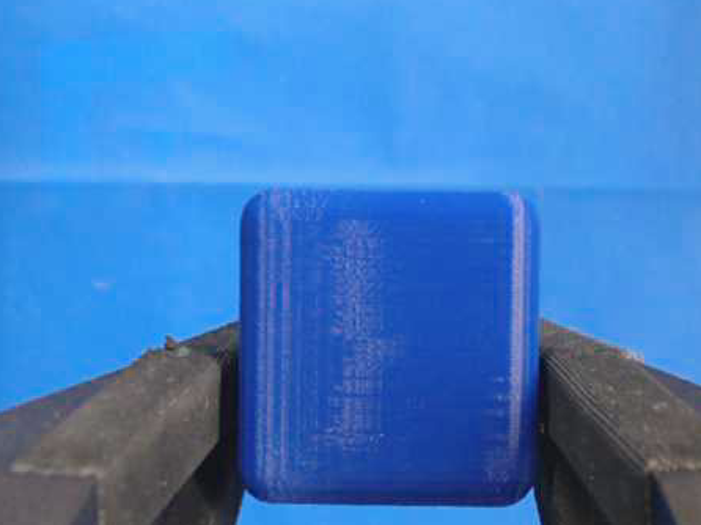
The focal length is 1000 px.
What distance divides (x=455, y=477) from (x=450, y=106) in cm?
27.7

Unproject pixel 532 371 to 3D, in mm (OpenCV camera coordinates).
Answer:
(23, 14, 128)

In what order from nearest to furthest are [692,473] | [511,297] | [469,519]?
[692,473] < [511,297] < [469,519]

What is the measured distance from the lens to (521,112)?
386 mm

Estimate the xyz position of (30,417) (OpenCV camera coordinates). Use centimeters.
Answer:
(-3.5, 1.7, 10.9)

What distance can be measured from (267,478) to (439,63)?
0.934 ft

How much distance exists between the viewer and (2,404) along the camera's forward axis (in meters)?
0.385

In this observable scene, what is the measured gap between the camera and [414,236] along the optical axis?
0.420 feet

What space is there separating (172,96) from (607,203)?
173mm

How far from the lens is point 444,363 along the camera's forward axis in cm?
12.7

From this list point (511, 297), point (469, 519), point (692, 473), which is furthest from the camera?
point (469, 519)

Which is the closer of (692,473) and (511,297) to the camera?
(692,473)

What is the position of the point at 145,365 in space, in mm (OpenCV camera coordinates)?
(-27, 14, 132)

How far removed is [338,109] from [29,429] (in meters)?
0.295

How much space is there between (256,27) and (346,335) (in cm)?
28.3

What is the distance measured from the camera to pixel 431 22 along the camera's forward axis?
38.8cm

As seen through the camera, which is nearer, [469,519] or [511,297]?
[511,297]

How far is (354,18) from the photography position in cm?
38.9

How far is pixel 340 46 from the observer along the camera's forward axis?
38.9cm

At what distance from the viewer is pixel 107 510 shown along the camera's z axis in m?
0.094

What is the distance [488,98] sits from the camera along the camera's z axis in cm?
38.7

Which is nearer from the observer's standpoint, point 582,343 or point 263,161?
point 582,343
